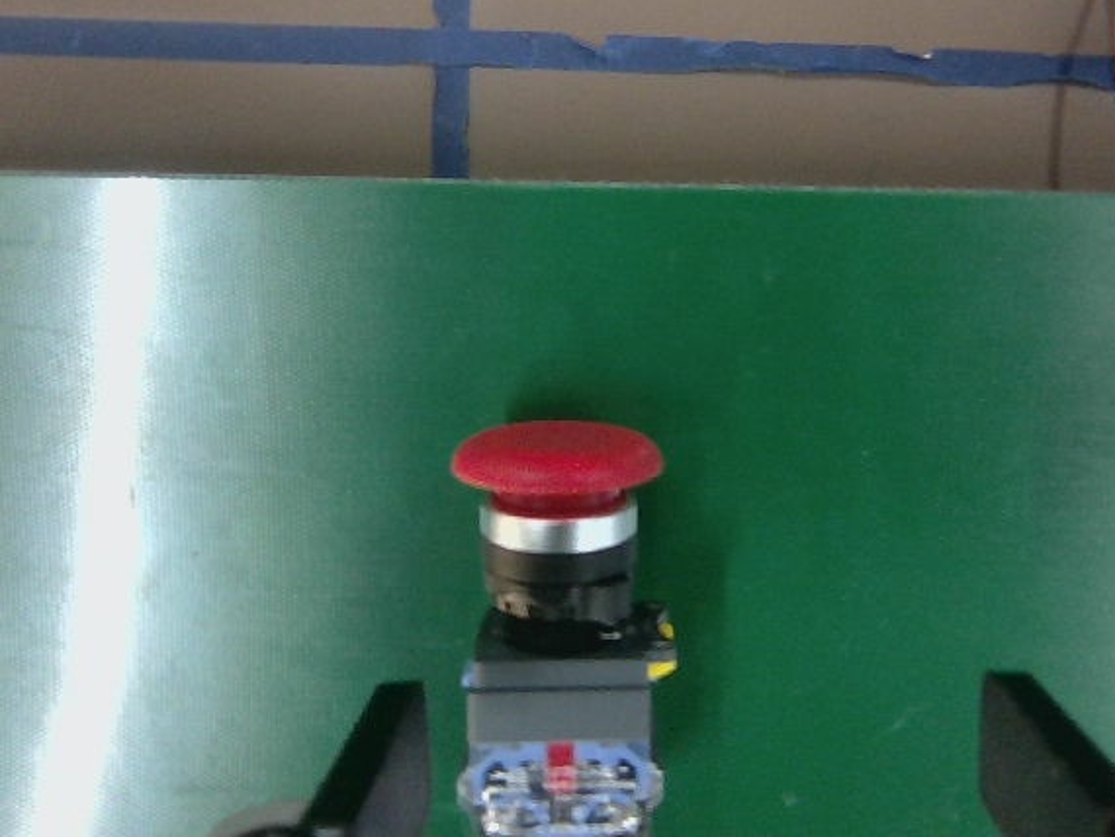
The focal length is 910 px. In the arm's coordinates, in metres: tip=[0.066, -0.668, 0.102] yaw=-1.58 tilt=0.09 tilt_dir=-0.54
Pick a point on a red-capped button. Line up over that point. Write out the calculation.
Red-capped button: pixel (544, 466)
Going straight down, the gripper lands at: (679, 633)
Offset right in the image ≈ -0.026 m
Offset up in the image ≈ 0.041 m
Image right, in the arm's axes = (cos(yaw), sin(yaw)) = (cos(-1.58), sin(-1.58)) = (-0.009, -1.000)
Image up, in the arm's axes = (-sin(yaw), cos(yaw)) = (1.000, -0.009)
Move = offset right · image right + offset up · image up = -0.026 · (-0.009, -1.000) + 0.041 · (1.000, -0.009) = (0.041, 0.026) m
Target = tip + move = (0.066, -0.668) + (0.041, 0.026) = (0.107, -0.642) m
Length of the move = √(0.041² + 0.026²) = 0.049 m
Lined up already (within 0.02 m)? 0.049 ≥ 0.02, so no
